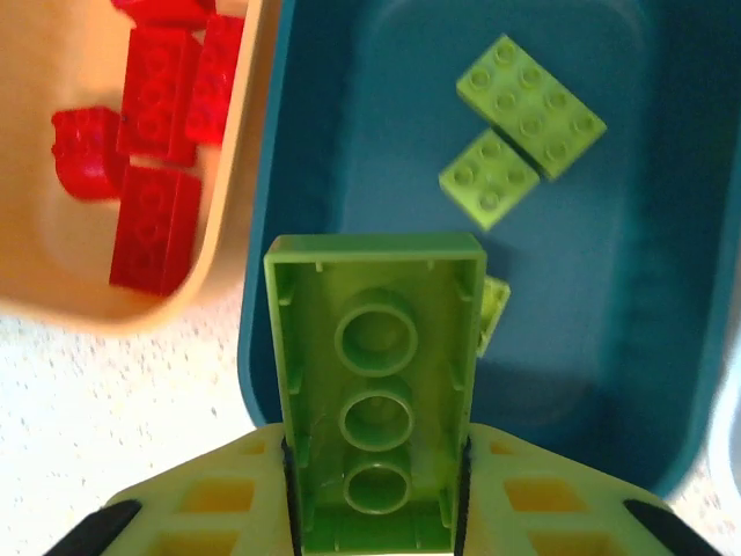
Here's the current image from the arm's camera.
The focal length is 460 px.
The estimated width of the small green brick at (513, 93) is 3 centimeters.
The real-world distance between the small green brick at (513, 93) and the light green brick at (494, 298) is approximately 9 centimeters.
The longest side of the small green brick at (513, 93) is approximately 6 centimeters.
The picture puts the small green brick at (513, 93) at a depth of 20 centimeters.
